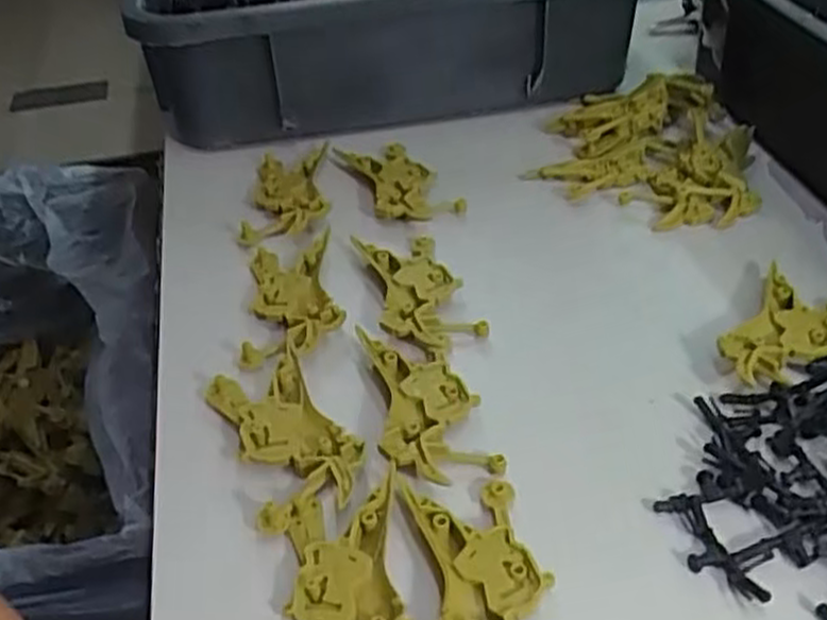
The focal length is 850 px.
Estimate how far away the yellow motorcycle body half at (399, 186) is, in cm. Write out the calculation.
Edges: (333, 149), (466, 209)
True span ≈ 9.3 cm
Span in pixels = √((466 - 333)² + (209 - 149)²) = 146 px
Distance = focal length × true span / span in pixels = 850 × 9.3 / 146 = 54.1 cm
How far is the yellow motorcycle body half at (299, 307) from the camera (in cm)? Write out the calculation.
Edges: (258, 246), (258, 366)
True span ≈ 6.4 cm
Span in pixels = 366 - 246 = 120 px
Distance = focal length × true span / span in pixels = 850 × 6.4 / 120 = 45.3 cm
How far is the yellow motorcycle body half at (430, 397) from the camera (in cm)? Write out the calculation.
Edges: (356, 328), (503, 472)
True span ≈ 9.6 cm
Span in pixels = √((503 - 356)² + (472 - 328)²) = 206 px
Distance = focal length × true span / span in pixels = 850 × 9.6 / 206 = 39.6 cm
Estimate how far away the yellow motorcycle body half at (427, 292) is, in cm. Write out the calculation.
Edges: (351, 238), (487, 336)
True span ≈ 9.0 cm
Span in pixels = √((487 - 351)² + (336 - 238)²) = 168 px
Distance = focal length × true span / span in pixels = 850 × 9.0 / 168 = 45.5 cm
